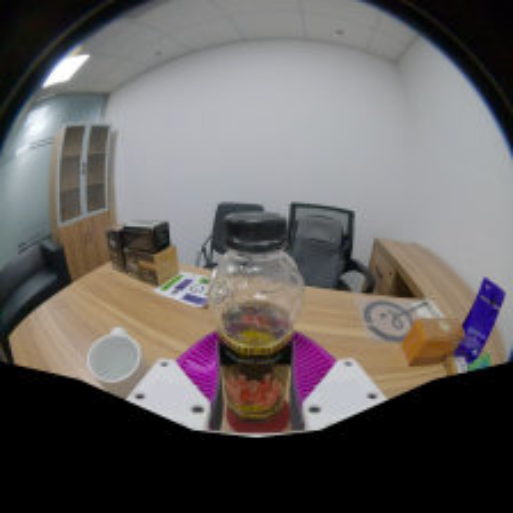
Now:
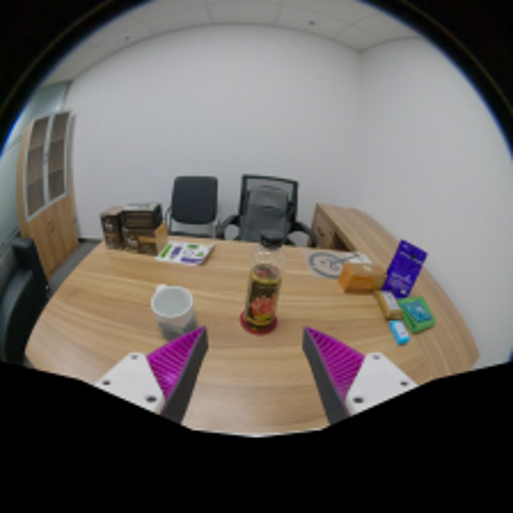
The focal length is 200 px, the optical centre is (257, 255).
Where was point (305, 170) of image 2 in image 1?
[362, 200]
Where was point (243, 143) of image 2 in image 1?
[292, 168]
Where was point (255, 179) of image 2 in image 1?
[304, 208]
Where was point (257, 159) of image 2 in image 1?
[308, 186]
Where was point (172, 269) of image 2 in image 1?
[167, 306]
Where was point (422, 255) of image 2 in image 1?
[501, 296]
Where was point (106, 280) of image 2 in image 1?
[92, 303]
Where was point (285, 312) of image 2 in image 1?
hidden
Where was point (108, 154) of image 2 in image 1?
[150, 175]
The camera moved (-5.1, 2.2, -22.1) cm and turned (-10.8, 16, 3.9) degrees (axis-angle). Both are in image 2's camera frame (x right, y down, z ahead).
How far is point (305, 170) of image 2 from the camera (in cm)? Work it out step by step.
Match in image 1: (362, 200)
Lens distortion: too large to triangulate
Depth by eye ≈ 166.5 cm
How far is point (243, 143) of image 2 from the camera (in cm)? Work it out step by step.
Match in image 1: (292, 168)
Lens distortion: too large to triangulate
Depth by eye ≈ 152.6 cm
